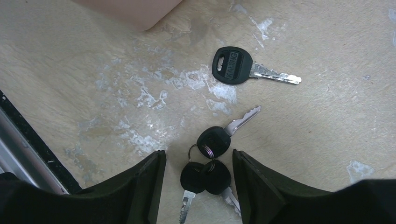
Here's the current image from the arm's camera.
| the surface at <193, 101> vs the surface at <36, 123> closest | The surface at <193, 101>. |
| direct distance the surface at <193, 101>–the single black-headed key at <243, 68> | 4.4 cm. |
| dist the surface at <163, 94> to the surface at <100, 40> | 6.9 cm. |
| sensor-to-single black-headed key at <243, 68> distance | 14.5 cm. |
